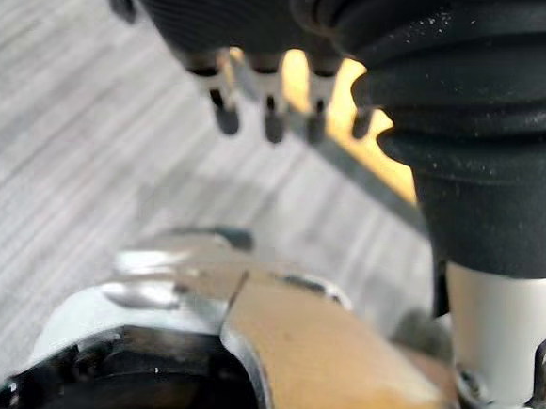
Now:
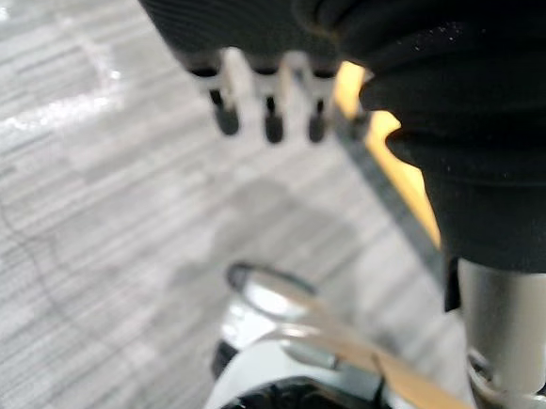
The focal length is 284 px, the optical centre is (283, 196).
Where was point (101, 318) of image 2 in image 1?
[8, 330]
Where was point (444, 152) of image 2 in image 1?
on the gripper
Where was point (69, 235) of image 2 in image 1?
out of view
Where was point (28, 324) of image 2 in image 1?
out of view
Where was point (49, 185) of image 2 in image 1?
out of view
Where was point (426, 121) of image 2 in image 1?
on the gripper
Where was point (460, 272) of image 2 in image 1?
on the gripper
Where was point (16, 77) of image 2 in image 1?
out of view
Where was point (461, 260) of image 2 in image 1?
on the gripper
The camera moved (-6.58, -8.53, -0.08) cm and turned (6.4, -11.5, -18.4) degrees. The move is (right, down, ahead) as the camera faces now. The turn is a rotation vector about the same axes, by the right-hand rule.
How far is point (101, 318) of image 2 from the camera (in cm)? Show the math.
Same point in image 1: (8, 330)
Lens distortion: small
With the camera's turn undone = (8, 330) rotated by (-6.4, 11.5, 18.4) degrees = (66, 269)
Disparity in y = 269 − 318 = -49 px
Pixels from centre = 269 − 196 = 73 px
Depth = (focal length × move down − pixels from centre × move ahead) / disparity = (284 × (-8.53) − 73 × (-0.08)) / (-49) = (-2422.52 − (-5.84)) / (-49) = -2416.68 / (-49) = 49.3 cm
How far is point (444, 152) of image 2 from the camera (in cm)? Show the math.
Same point in image 1: it moves with the camera, so can't triangulate
Estimated depth ≈ 7.7 cm
